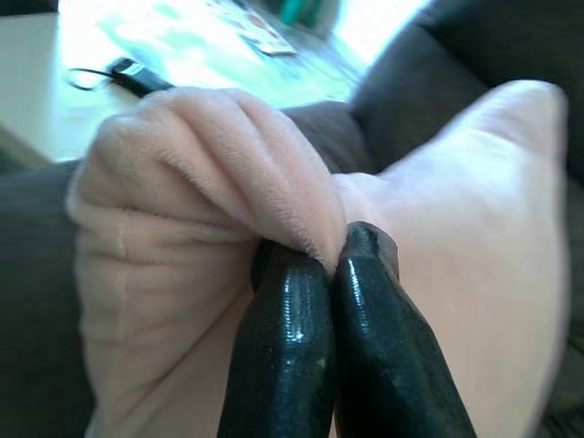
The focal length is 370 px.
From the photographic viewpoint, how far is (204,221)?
89 millimetres

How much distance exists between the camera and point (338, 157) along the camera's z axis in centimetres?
54.5

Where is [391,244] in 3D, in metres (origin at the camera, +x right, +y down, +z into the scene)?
(0.023, 0.007, 0.087)

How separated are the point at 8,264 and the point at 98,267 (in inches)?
6.73

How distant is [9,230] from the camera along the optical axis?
0.750ft

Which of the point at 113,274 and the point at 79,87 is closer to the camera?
the point at 113,274

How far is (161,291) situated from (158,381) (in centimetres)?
2.8

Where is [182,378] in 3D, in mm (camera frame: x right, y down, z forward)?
(-32, 47, 104)

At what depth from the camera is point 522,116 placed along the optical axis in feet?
0.98

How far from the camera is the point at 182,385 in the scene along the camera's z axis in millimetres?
103

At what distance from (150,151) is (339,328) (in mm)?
53

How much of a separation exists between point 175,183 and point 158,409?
66mm

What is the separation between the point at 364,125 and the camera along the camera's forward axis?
633 millimetres

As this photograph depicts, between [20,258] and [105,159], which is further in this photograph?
[20,258]

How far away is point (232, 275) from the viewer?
101 millimetres

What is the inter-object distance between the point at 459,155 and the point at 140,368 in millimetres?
225

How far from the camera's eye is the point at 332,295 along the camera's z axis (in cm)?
6.8

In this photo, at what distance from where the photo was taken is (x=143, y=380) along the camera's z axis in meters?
0.10

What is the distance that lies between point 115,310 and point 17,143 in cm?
58.4

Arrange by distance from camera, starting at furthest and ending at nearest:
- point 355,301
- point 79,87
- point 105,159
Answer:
point 79,87 → point 105,159 → point 355,301

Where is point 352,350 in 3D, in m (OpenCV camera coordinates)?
(0.009, 0.022, 0.059)

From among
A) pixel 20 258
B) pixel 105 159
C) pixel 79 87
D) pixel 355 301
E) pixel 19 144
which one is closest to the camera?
pixel 355 301
